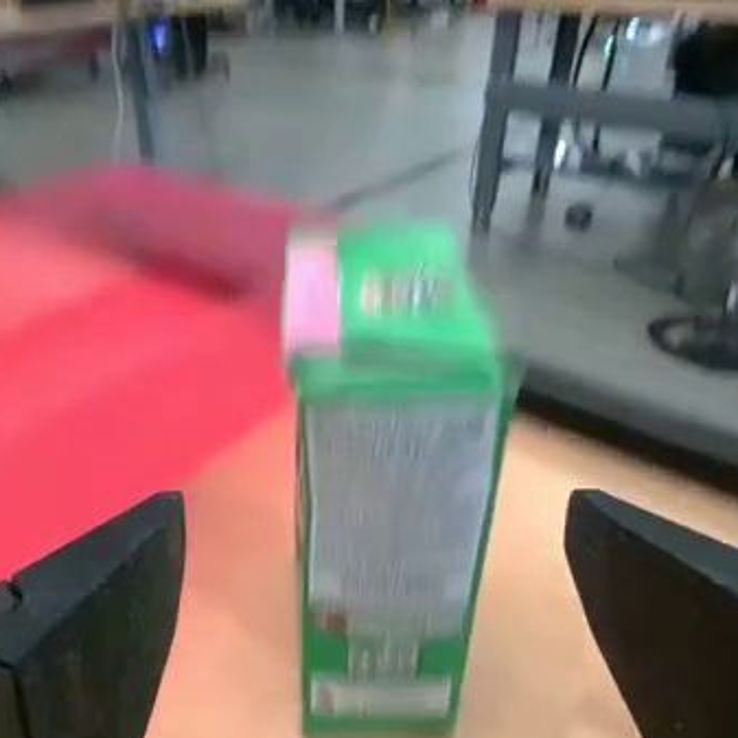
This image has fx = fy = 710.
From one end to the other, the green carton is roughly 13.4 cm.
The green carton has a width of 4.0 cm.
